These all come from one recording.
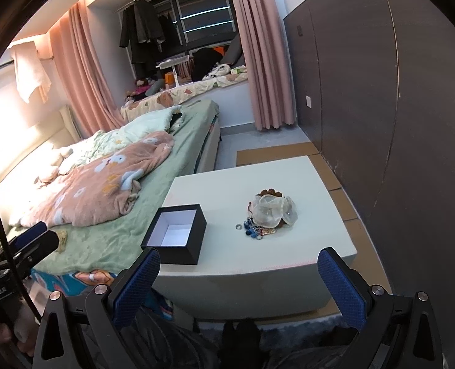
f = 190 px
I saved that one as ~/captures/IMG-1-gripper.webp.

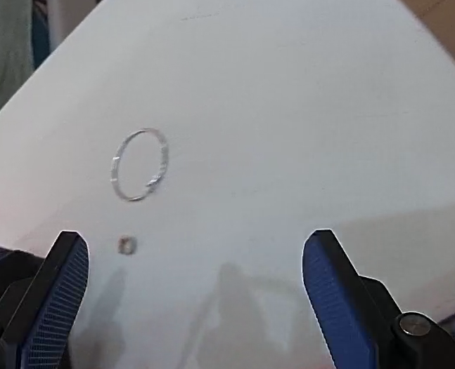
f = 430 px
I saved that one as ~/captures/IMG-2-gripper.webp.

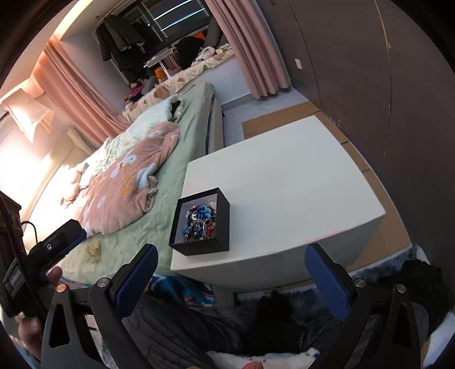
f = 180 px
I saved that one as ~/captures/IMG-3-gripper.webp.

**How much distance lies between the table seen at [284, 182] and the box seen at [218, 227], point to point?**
roughly 167 millimeters

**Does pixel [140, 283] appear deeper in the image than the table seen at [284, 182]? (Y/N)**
N

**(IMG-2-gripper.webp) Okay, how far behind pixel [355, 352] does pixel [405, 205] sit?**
roughly 91 millimeters

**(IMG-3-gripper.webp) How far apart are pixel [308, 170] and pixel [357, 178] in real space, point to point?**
roughly 108 millimeters

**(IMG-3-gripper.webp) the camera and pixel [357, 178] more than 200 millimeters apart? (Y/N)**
Y

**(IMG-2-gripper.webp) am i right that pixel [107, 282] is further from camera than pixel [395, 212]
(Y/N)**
Y

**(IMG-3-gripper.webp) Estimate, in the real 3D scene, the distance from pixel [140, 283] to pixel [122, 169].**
roughly 709 millimeters

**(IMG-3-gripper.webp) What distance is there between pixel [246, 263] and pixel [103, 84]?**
roughly 2553 millimeters

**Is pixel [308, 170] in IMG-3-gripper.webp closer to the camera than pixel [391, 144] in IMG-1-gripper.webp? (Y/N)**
Y

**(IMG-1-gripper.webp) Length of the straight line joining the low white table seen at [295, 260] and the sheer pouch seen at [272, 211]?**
roughly 104 millimeters

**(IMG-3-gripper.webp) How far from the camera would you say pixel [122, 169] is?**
roughly 639 millimeters

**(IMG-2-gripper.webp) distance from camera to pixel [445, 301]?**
roughly 152 millimeters

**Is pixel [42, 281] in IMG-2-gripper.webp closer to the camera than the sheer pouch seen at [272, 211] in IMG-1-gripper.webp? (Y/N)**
Y

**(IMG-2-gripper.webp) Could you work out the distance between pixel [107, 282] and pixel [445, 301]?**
roughly 203 millimeters

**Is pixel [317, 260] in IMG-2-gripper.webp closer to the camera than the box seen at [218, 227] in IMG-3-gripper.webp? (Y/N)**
Y

